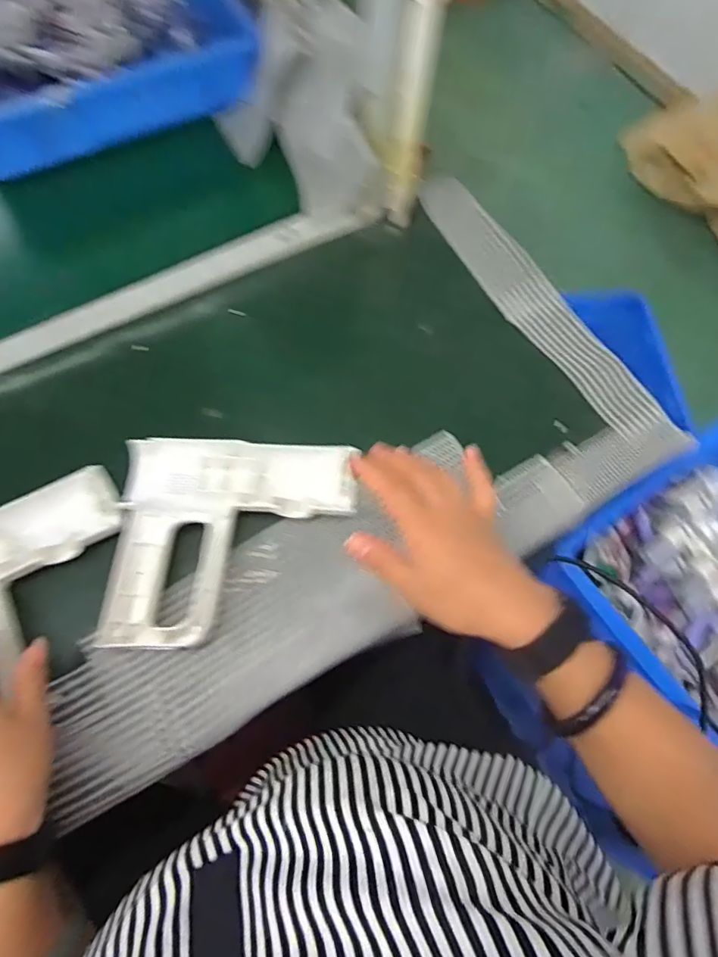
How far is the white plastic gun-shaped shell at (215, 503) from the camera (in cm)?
48.3
